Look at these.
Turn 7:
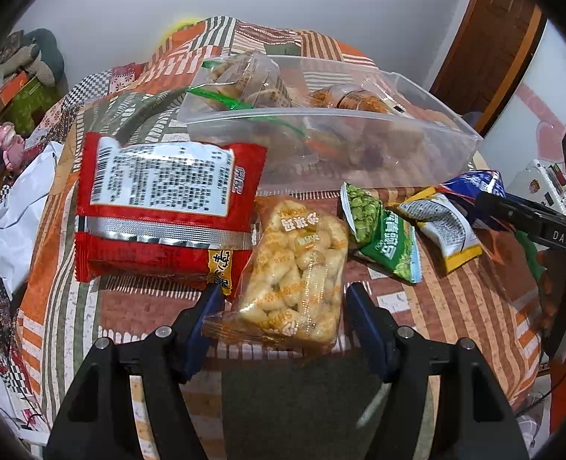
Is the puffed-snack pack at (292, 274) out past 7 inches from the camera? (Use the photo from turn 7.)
No
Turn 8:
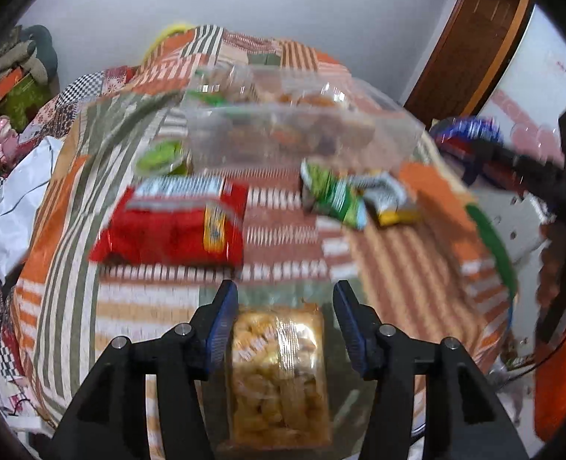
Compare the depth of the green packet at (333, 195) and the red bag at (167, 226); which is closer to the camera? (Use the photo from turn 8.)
The red bag
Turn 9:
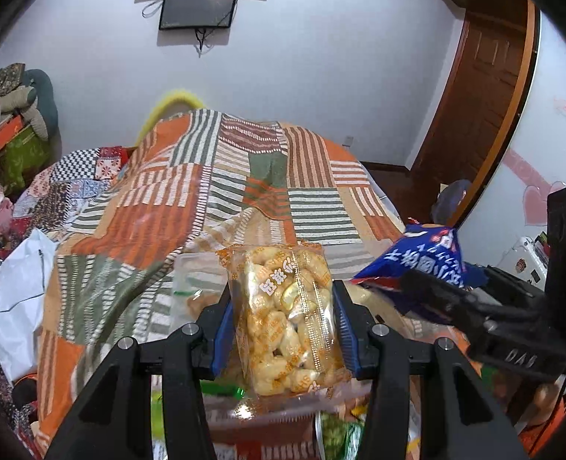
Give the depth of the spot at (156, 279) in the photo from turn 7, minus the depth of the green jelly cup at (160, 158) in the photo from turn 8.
-2.0 inches
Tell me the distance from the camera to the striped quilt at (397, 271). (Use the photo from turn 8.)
6.4 inches
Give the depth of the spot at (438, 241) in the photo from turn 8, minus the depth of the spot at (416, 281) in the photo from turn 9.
3.0 inches
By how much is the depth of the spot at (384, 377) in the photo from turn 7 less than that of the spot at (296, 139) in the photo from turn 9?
22.8 inches
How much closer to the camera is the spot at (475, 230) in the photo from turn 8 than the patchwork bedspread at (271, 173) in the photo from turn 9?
12.1 inches
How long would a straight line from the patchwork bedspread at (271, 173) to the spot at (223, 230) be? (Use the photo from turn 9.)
9.5 inches
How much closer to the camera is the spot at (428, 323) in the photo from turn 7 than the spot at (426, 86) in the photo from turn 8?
56.1 inches
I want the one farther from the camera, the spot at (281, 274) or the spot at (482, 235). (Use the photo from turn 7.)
The spot at (482, 235)
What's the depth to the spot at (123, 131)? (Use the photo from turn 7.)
7.3 inches
